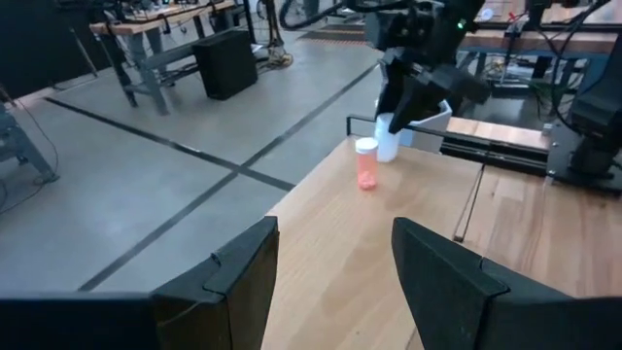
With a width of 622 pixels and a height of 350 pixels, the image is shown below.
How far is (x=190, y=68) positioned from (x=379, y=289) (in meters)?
3.744

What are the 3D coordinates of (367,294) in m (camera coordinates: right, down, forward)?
(0.049, 0.103, 0.279)

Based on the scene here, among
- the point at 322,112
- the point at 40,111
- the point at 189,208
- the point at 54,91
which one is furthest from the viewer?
the point at 54,91

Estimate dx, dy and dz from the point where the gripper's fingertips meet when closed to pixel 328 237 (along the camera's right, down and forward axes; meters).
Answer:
(0.006, 0.045, 0.227)

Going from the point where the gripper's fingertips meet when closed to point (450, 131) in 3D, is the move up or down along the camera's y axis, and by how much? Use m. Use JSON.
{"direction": "up", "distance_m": 0.126}

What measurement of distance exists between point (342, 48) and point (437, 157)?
434.4 cm

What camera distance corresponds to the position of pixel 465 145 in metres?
0.692

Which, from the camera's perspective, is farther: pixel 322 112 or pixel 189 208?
pixel 322 112

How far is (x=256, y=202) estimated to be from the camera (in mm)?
1918

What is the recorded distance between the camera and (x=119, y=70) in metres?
3.268

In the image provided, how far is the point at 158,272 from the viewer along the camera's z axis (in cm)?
156.4

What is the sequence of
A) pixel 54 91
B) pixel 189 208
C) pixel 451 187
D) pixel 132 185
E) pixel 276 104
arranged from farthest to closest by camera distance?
pixel 54 91 > pixel 276 104 > pixel 132 185 > pixel 189 208 > pixel 451 187

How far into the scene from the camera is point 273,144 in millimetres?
2472

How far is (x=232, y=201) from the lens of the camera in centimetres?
195.0

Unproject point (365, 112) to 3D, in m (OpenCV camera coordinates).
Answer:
(0.461, -0.568, 2.742)

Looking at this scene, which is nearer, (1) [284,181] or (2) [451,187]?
(2) [451,187]

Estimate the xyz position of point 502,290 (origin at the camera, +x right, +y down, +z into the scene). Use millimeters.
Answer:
(37, 22, 60)

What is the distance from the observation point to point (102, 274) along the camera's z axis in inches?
62.77

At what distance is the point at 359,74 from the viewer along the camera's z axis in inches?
139.50

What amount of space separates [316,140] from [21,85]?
144.63 inches

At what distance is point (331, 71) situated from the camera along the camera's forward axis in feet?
12.261

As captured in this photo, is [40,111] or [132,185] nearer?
[132,185]

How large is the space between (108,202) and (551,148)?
7.733ft

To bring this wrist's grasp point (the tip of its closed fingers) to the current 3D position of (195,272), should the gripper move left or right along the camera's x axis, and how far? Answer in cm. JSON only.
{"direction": "left", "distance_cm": 3.5}

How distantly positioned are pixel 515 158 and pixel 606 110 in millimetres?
161

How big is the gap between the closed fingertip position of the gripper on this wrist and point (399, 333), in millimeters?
184

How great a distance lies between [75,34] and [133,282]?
3801 millimetres
